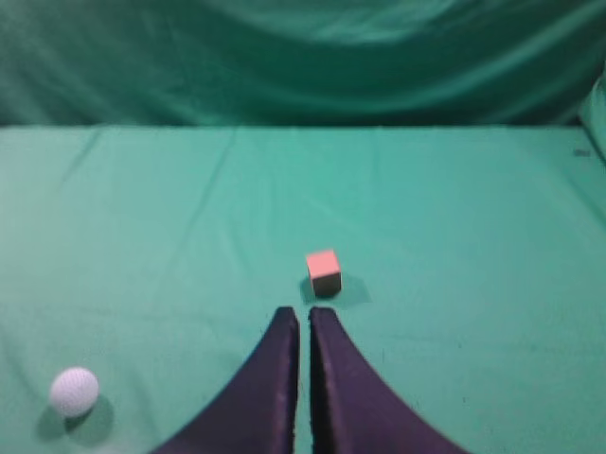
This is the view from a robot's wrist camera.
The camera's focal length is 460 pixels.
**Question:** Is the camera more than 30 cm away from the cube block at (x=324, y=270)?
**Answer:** yes

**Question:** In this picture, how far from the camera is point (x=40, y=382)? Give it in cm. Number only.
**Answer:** 44.1

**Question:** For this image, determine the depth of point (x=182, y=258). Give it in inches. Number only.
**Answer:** 20.8

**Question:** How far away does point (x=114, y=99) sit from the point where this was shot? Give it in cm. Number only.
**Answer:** 71.9

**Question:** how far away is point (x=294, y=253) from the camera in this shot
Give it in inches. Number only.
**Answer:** 20.1

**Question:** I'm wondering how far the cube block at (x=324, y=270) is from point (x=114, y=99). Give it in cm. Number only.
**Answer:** 47.0

